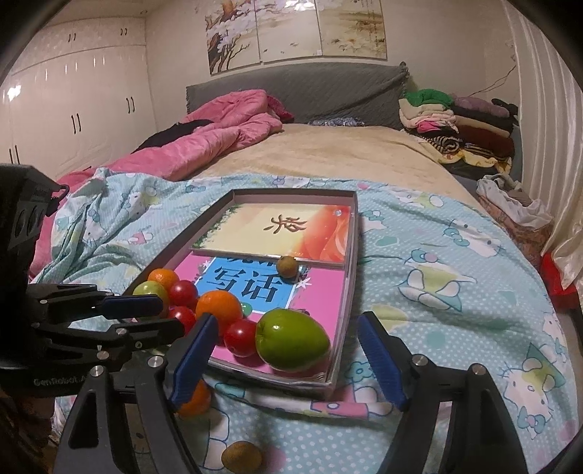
- Checking: how far is the spot at pixel (368, 387) from my camera right now?
- approximately 129 mm
- Which is farther away in this picture, the spot at pixel (236, 76) or the spot at pixel (349, 341)?
- the spot at pixel (236, 76)
- What's the camera's distance to the spot at pixel (412, 249)?
- approximately 245 mm
